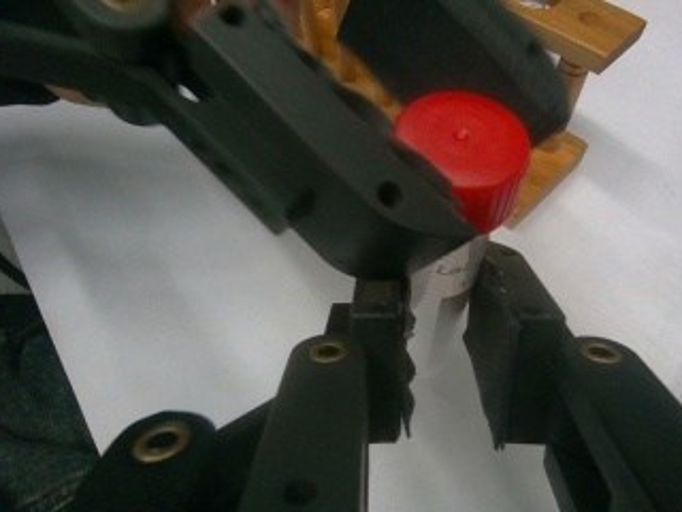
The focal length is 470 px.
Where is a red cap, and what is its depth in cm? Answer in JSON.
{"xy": [467, 150], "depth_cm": 5.5}
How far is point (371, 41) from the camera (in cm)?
8.5
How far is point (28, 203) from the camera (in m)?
0.247
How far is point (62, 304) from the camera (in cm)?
21.5
